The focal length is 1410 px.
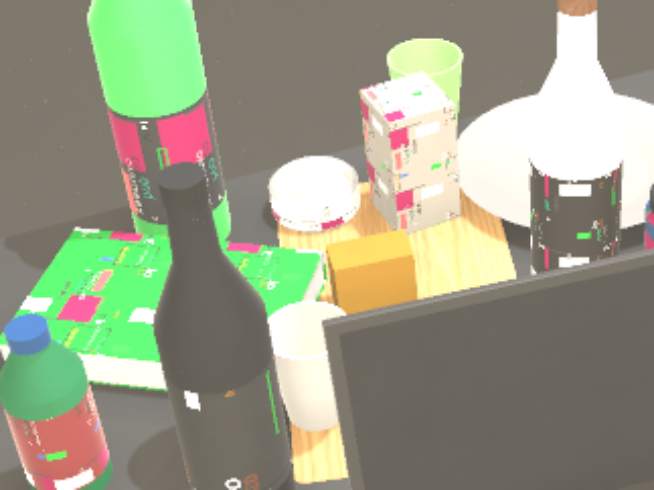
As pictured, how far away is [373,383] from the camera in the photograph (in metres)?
0.943

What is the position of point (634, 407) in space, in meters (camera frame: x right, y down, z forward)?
(0.220, 0.117, 0.989)

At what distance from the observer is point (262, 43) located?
2931 millimetres

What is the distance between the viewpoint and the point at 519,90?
269.6 cm

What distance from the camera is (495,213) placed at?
4.221 feet

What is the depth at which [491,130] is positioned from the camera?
141.0cm

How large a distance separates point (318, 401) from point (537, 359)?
0.210 meters

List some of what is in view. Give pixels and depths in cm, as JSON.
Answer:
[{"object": "bottle", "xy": [152, 77], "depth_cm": 120.5}, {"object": "block", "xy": [371, 272], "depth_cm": 120.2}, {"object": "can", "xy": [314, 193], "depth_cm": 132.2}]

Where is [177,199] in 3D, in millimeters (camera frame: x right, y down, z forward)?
(-91, -28, 882)

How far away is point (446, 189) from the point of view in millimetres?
1303

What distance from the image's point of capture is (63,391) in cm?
103.1

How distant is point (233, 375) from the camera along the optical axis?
0.945 m
